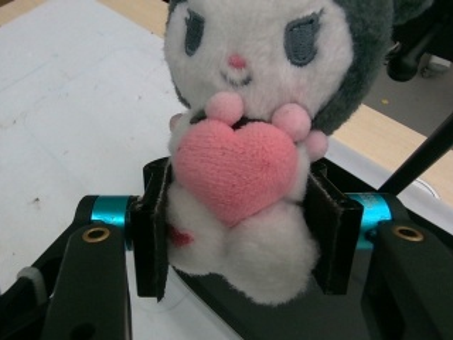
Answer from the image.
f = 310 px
Prompt: Set the gripper width for the pink knitted heart near (x=234, y=167): how wide is it, in millimeters? Tell me briefly.
Response: roughly 28 millimeters

Prompt: How far off is the pink knitted heart near (x=234, y=167) from the plush toy near (x=252, y=128), in millimeters? Tell me briefly.
Response: The distance is about 11 millimeters.

Prompt: Work out how far the plush toy near (x=252, y=128) is from the camera's viewpoint. I need it in millimeters. Tell me briefly.
Response: Roughly 74 millimeters from the viewpoint.

